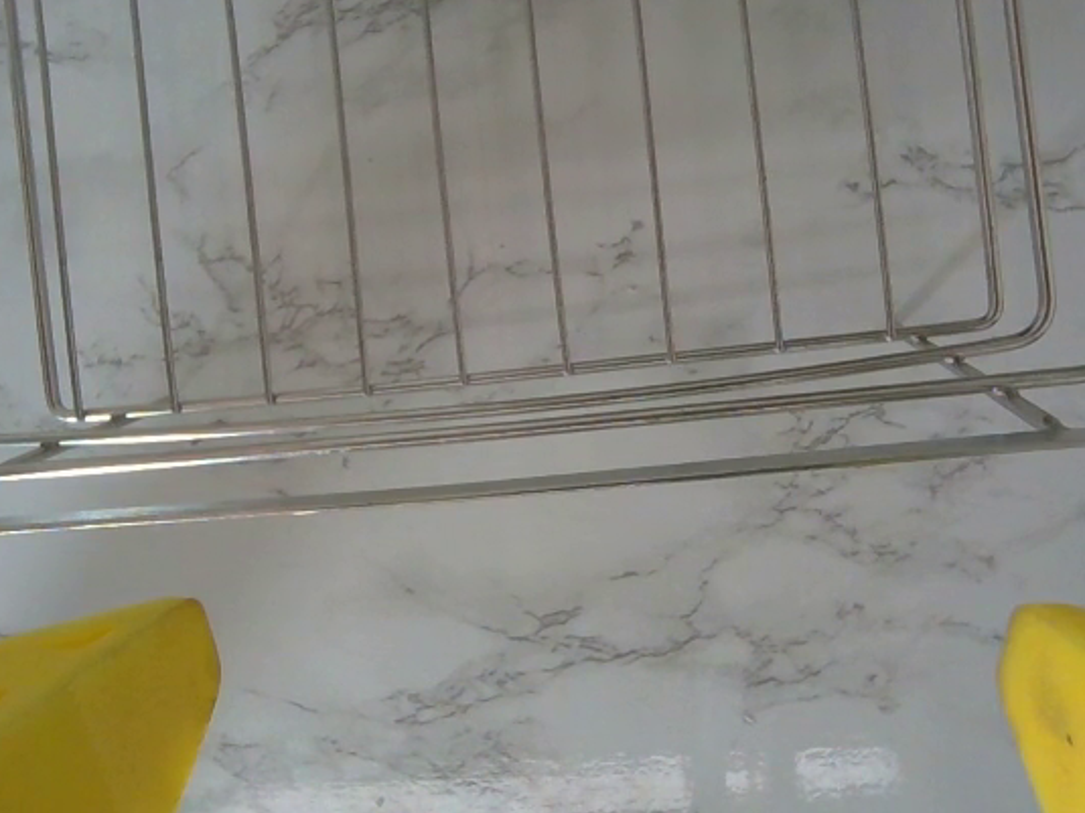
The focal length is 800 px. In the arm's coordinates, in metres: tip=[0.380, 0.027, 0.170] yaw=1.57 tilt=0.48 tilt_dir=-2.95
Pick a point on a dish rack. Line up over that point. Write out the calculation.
Dish rack: pixel (564, 374)
Going straight down, the gripper lands at: (659, 470)
Error right in the picture ≈ -0.030 m
Error up in the picture ≈ 0.030 m
Picture right, in the arm's axes = (cos(yaw), sin(yaw)) = (cos(1.57), sin(1.57)) = (0.001, 1.000)
Picture up, in the arm's axes = (-sin(yaw), cos(yaw)) = (-1.000, 0.001)
Move = error right × picture right + error up × picture up = -0.030 × (0.001, 1.000) + 0.030 × (-1.000, 0.001) = (-0.030, -0.030) m
New position = tip + move = (0.380, 0.027) + (-0.030, -0.030) = (0.350, -0.003) m
Distance to move = √((-0.030)² + (-0.030)²) = 0.042 m
Lined up before the move (within 0.02 m)? 0.042 ≥ 0.02, so no
